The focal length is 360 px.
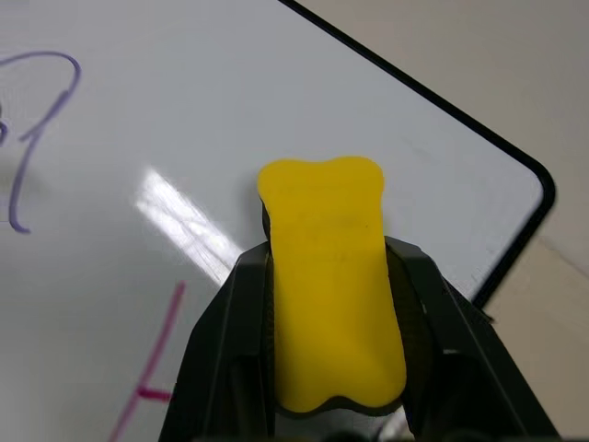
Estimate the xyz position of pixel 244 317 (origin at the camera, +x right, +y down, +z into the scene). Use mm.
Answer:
(-8, 18, 66)

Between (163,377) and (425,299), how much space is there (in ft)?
0.27

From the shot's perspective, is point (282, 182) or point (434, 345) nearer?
point (434, 345)

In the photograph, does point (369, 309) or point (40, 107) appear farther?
point (40, 107)

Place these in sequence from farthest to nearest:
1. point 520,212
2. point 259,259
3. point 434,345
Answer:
point 520,212
point 259,259
point 434,345

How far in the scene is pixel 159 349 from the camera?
11.3 centimetres

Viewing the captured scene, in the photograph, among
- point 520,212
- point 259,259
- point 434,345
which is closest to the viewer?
point 434,345

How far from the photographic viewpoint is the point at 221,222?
0.13 m

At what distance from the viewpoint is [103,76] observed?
0.15 meters

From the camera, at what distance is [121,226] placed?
0.13 m

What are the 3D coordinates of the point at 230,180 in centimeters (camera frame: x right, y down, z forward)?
(-2.2, -1.5, 13.5)

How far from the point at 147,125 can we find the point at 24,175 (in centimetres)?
4.9

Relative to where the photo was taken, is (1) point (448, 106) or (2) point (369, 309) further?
(1) point (448, 106)

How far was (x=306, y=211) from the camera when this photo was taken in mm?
96

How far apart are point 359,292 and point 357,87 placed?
3.74 inches

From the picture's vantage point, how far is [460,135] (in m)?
0.13

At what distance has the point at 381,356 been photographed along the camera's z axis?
0.252 feet

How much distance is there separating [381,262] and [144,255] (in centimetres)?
8.1

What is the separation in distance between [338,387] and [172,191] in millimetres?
90

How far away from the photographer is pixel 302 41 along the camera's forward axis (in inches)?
6.15

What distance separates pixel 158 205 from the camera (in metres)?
0.13

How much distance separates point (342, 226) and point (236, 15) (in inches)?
4.87

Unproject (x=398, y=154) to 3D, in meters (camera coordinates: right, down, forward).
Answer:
(0.039, -0.024, 0.132)
